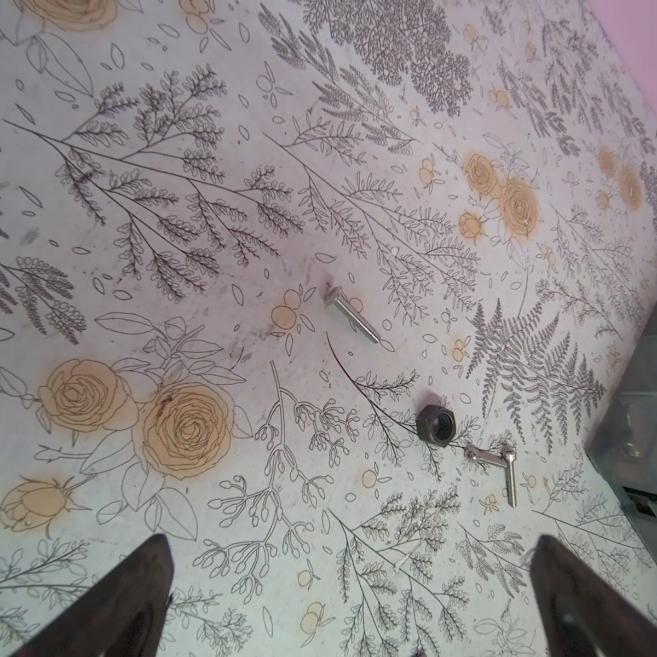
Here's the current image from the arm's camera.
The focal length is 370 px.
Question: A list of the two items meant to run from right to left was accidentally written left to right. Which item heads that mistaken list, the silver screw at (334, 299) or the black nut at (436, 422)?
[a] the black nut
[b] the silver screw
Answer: [b]

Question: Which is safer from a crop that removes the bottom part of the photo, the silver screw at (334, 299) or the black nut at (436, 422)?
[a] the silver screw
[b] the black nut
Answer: [a]

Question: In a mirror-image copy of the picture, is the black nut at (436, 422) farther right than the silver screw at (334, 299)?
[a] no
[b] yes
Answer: [a]

